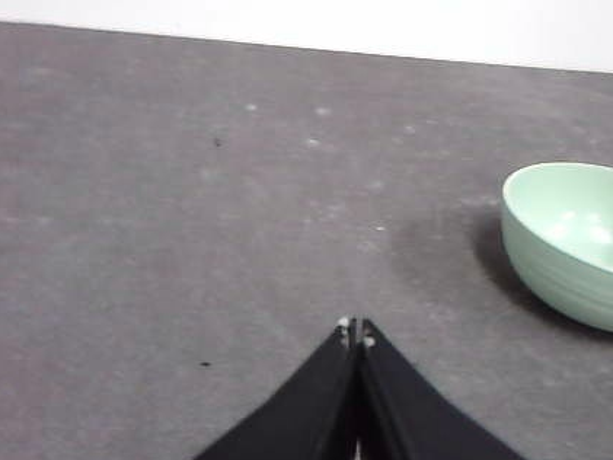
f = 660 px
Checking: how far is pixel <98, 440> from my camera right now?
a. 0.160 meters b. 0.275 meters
b.
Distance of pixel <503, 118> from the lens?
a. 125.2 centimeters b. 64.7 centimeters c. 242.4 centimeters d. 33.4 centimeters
b.
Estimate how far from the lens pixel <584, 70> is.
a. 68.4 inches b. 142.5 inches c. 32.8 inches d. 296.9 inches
c.
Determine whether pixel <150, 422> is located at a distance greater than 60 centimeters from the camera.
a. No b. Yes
a.
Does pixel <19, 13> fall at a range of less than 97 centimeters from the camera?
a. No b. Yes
b.
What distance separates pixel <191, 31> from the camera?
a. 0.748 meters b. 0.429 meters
a.
